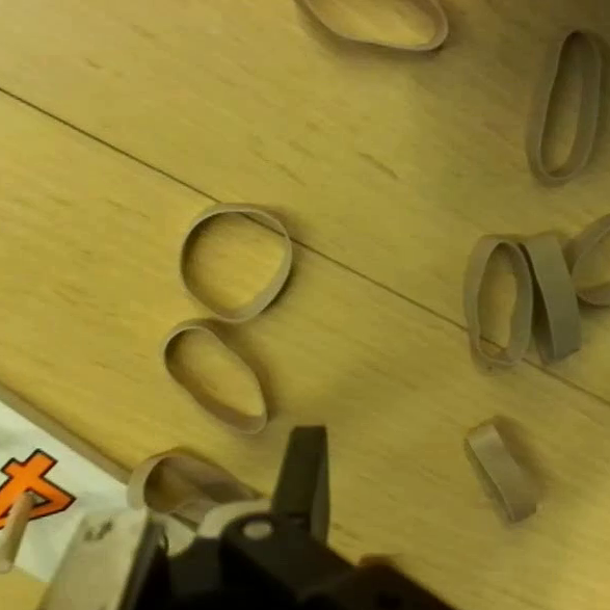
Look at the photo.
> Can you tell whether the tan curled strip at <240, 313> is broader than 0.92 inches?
Yes
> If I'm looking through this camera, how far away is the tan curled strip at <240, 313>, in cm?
28.3 centimeters
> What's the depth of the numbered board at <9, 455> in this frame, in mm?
277 millimeters
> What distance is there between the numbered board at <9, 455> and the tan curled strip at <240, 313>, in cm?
9.8 centimeters
